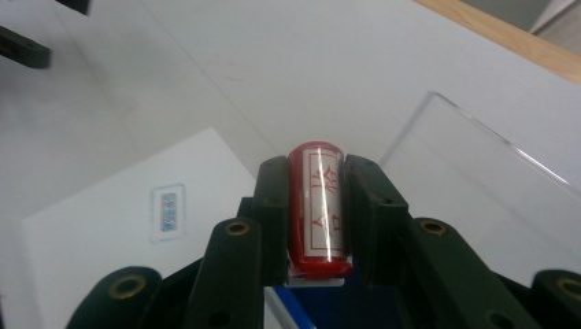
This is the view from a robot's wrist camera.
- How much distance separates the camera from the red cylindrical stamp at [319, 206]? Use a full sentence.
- The estimated depth of the red cylindrical stamp at [319, 206] from the camera is 8.9 centimeters.
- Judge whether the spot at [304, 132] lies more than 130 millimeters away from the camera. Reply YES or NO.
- YES
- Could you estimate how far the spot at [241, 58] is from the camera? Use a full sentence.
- From the lens, the spot at [241, 58] is about 31.9 centimeters away.
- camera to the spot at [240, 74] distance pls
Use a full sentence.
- The spot at [240, 74] sits 30.3 centimeters from the camera.
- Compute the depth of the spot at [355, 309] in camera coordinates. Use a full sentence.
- The spot at [355, 309] is at a depth of 16.5 centimeters.
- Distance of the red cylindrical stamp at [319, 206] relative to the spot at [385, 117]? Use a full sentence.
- A straight line from the spot at [385, 117] to the red cylindrical stamp at [319, 206] would be 20.8 centimeters long.
